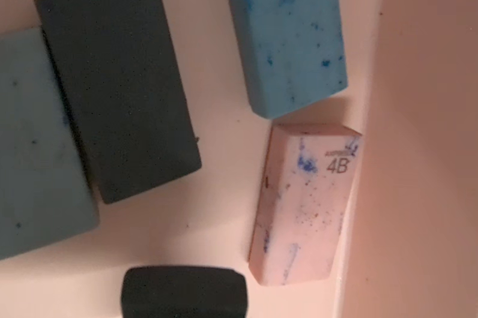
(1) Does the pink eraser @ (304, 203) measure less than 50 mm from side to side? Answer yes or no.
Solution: Yes.
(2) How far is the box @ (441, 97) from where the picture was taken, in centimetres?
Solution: 9.3
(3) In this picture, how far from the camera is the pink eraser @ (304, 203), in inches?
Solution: 4.3
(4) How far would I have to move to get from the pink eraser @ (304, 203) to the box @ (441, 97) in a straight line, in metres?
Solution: 0.040
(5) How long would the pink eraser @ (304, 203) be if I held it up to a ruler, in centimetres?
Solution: 4.5
